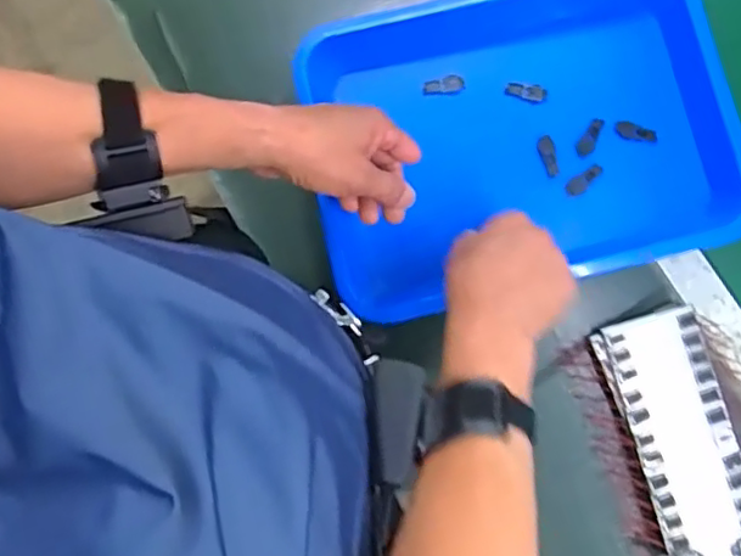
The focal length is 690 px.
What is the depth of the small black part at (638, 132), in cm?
63.7
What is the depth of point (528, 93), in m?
0.63
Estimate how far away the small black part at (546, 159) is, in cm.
62.8
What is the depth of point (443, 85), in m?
0.64
